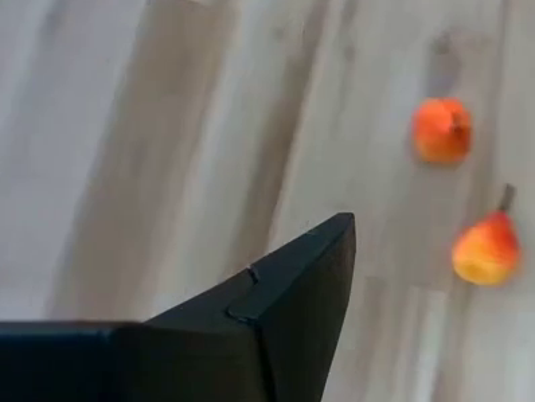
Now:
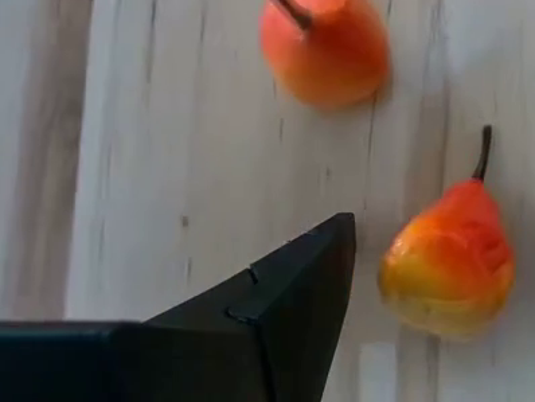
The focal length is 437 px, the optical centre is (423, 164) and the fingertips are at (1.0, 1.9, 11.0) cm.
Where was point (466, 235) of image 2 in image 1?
[497, 237]
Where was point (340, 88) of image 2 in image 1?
[447, 157]
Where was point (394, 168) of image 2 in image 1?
[460, 200]
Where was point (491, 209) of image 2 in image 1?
[510, 225]
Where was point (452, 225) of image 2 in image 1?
[490, 232]
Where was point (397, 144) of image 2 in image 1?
[463, 187]
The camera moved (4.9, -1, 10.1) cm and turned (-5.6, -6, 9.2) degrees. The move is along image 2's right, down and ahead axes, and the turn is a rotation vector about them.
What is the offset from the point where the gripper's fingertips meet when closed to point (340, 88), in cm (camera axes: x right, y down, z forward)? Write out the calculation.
In image 1: (447, 157)
Lens distortion: small
With the camera's turn undone = (447, 157) rotated by (5.6, 6, -9.2) degrees = (489, 106)
Disparity in x = 489 - 340 = 149 px
Pixels from centre = 489 - 423 = 66 px
Depth = (focal length × move right - pixels from centre × move ahead) / disparity = (437 × 4.9 - 66 × 10.1) / 149 = (2141.3 - 666.6) / 149 = 1474.7 / 149 = 9.9 cm
Right of the camera = (x - centre x) × depth / focal length = (340 - 423) × 9.9 / 437 = -1.9 cm
Down from the camera = (y - centre y) × depth / focal length = (88 - 164) × 9.9 / 437 = -1.7 cm
Offset = (right, down, depth) - fingertips = (-1.9, -1.7, 9.9) - (1.0, 1.9, 11.0) = (-2.9, -3.6, -1.1) cm
Would the fingertips close on that exact spot? no
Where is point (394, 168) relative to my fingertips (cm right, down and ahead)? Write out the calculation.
In image 1: (460, 200)
Lens distortion: small
With the camera's turn undone = (460, 200) rotated by (5.6, 6, -9.2) degrees = (508, 147)
Disparity in x = 508 - 394 = 114 px
Pixels from centre = 508 - 423 = 85 px
Depth = (focal length × move right - pixels from centre × move ahead) / disparity = (437 × 4.9 - 85 × 10.1) / 114 = (2141.3 - 858.5) / 114 = 1282.8 / 114 = 11.3 cm
Right of the camera = (x - centre x) × depth / focal length = (394 - 423) × 11.3 / 437 = -0.7 cm
Down from the camera = (y - centre y) × depth / focal length = (168 - 164) × 11.3 / 437 = 0.1 cm
Offset = (right, down, depth) - fingertips = (-0.7, 0.1, 11.3) - (1.0, 1.9, 11.0) = (-1.7, -1.8, 0.3) cm
Would the fingertips close on that exact spot? maybe
